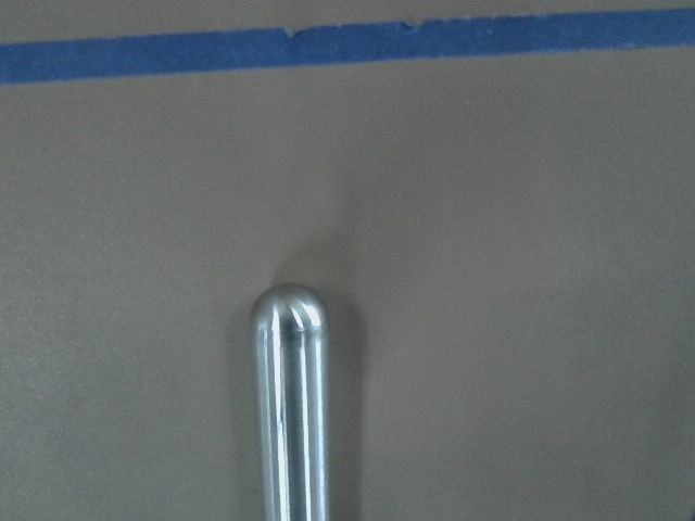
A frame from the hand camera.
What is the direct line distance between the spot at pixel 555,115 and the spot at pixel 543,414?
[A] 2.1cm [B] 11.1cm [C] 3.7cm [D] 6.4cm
[B] 11.1cm
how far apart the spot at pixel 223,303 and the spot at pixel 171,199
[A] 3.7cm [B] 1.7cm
[A] 3.7cm
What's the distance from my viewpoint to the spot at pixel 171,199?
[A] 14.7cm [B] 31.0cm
[A] 14.7cm
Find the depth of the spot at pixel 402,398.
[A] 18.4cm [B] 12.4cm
[A] 18.4cm
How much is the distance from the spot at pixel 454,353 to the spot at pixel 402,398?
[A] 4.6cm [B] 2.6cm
[B] 2.6cm
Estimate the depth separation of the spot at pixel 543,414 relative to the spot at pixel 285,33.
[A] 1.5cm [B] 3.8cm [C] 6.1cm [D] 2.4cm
[C] 6.1cm
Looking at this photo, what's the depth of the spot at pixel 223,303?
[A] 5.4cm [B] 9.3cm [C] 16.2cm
[C] 16.2cm
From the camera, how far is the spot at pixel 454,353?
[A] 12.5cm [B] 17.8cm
[B] 17.8cm
